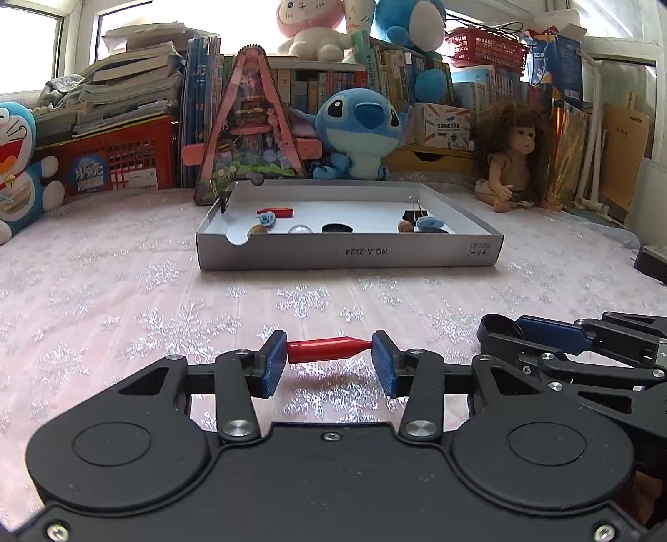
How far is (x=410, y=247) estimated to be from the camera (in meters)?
0.279

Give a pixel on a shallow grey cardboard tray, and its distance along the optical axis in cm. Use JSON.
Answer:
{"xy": [346, 252], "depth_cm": 27.1}

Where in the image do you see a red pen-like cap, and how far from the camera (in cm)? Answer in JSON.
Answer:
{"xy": [327, 351], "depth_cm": 15.2}

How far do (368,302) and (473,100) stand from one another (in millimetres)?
609

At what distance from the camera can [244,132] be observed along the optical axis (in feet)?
1.437

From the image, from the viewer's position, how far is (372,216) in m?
0.422

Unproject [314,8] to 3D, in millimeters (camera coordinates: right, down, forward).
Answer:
(-37, -552, 510)

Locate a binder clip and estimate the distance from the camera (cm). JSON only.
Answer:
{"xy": [417, 214], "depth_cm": 40.4}

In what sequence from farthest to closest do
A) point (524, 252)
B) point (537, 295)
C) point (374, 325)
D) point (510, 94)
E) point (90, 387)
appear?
point (510, 94) → point (524, 252) → point (537, 295) → point (374, 325) → point (90, 387)

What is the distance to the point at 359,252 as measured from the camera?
27.3 cm

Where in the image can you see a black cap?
(337, 228)

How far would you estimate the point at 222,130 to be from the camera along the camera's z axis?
0.417 m

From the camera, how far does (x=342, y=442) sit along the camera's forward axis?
5.6 cm

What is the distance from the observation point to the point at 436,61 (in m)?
0.562

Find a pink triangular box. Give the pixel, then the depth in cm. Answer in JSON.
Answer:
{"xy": [250, 129], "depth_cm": 43.8}

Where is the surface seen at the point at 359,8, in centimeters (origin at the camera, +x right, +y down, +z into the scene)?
(6.0, -55.8, 51.3)

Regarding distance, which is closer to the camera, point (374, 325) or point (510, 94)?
point (374, 325)

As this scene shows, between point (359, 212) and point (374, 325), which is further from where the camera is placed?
point (359, 212)

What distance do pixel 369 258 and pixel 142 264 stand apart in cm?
21.8

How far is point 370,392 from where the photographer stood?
0.515ft

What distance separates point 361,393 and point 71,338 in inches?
8.00

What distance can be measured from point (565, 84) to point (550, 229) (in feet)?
1.714
